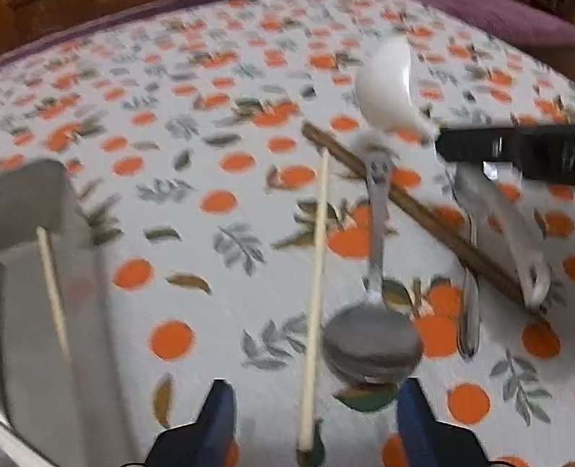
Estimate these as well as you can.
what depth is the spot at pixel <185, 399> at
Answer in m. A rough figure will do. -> 0.17 m
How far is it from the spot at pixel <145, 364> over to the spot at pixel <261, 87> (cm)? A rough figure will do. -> 27 cm
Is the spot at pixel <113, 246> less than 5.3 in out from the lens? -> No
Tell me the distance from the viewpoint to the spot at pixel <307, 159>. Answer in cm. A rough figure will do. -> 29 cm
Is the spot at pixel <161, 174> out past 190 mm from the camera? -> Yes
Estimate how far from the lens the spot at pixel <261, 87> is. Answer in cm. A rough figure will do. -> 37 cm
